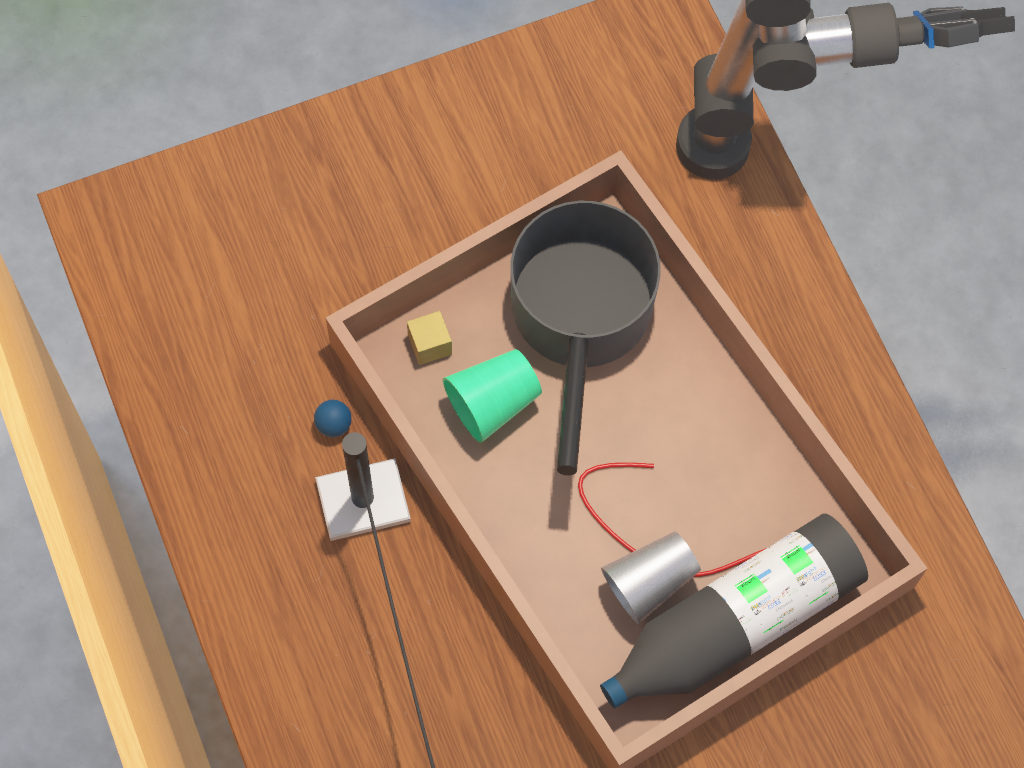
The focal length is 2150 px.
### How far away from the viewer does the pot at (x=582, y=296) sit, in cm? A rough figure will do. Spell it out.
two hundred fifty-two centimetres

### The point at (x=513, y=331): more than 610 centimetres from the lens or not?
no

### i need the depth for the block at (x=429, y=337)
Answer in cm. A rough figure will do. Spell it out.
two hundred forty-five centimetres

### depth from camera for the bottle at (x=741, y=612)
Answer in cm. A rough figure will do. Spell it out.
two hundred twenty-nine centimetres

